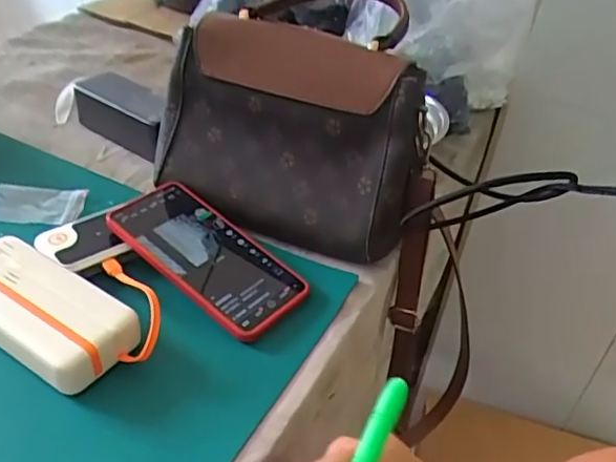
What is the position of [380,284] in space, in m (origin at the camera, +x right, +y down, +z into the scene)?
(0.062, 0.045, 0.519)

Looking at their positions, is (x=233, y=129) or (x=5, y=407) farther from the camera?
(x=233, y=129)

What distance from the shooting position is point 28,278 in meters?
0.440

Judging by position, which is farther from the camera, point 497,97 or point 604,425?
point 604,425

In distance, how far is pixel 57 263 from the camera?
46.2cm

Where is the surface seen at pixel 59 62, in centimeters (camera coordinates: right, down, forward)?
(-31.2, -21.1, 77.1)

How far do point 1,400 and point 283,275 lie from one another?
21.6 centimetres

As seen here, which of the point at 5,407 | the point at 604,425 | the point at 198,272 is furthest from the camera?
the point at 604,425

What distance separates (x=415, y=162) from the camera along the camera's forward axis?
0.515m

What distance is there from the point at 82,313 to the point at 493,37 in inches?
20.11

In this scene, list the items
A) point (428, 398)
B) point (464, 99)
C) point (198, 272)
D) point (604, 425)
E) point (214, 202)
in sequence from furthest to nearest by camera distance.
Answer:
point (428, 398), point (604, 425), point (464, 99), point (214, 202), point (198, 272)

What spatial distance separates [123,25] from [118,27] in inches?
0.71

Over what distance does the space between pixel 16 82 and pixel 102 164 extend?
0.226m

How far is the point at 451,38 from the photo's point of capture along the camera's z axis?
65.5 centimetres

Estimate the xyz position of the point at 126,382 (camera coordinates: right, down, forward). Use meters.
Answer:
(-0.122, 0.102, 0.414)

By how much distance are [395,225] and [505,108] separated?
40.6 cm

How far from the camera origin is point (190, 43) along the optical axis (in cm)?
50.1

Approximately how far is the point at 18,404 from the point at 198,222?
0.195 m

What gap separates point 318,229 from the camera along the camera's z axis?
0.509 metres

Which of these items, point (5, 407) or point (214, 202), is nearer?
point (5, 407)

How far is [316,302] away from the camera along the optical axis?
482 millimetres

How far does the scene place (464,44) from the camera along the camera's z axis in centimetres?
66.6

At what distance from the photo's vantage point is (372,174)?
487mm
